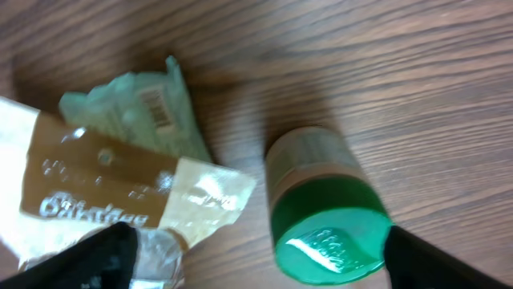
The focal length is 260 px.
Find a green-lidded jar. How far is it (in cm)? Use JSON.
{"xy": [330, 221], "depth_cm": 12.6}
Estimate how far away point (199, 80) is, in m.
0.171
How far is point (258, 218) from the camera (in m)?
0.243
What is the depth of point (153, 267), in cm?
20.6
